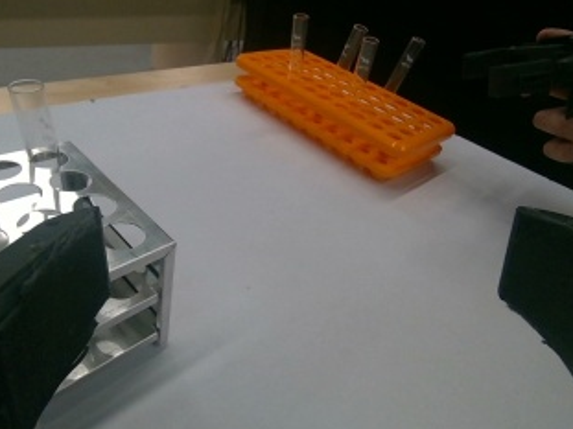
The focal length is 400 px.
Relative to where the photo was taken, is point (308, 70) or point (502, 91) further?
point (308, 70)

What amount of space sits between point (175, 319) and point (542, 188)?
1.502ft

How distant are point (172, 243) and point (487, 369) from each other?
20.9cm

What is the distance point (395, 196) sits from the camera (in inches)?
15.59

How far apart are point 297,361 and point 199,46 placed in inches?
72.74

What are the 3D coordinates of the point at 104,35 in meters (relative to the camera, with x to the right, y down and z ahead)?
(-0.702, -0.689, 1.479)

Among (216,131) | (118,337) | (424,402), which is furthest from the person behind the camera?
(216,131)

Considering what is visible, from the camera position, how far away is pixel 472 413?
227 mm

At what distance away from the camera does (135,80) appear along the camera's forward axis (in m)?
0.518

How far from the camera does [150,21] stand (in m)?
1.568

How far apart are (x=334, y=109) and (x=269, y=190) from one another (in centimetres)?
12.1

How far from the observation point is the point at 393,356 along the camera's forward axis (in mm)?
245

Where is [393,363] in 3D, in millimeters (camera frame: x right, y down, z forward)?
(63, 88, 241)

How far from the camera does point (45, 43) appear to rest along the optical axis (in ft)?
4.441

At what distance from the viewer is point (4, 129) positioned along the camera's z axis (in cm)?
33.0

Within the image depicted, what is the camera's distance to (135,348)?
19.5cm

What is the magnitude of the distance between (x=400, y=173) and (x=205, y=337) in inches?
10.79

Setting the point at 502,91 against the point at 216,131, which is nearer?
the point at 502,91

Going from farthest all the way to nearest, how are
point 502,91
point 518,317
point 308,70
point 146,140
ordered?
point 308,70
point 146,140
point 502,91
point 518,317

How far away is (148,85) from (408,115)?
327mm

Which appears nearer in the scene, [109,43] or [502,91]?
[502,91]

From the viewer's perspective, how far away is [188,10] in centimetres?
165.0

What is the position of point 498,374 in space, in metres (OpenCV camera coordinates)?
(0.129, 0.098, 0.253)
